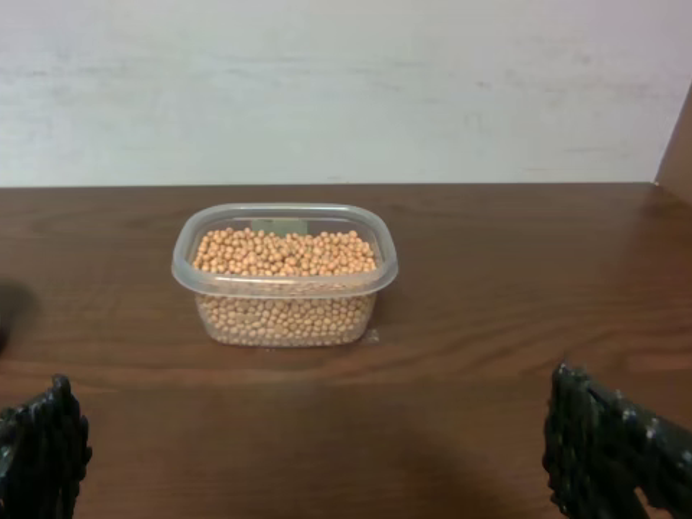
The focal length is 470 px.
**Question:** How far is the point at (329, 299) from me, looking through this camera in centimeters?
**Answer:** 31.4 centimetres

**Question:** Of the point at (384, 477) and the point at (169, 215), which is a longer way from the camera?
**Answer:** the point at (169, 215)

**Question:** At what distance from the camera does the point at (293, 384) appear in centimeters?
**Answer:** 31.7 centimetres

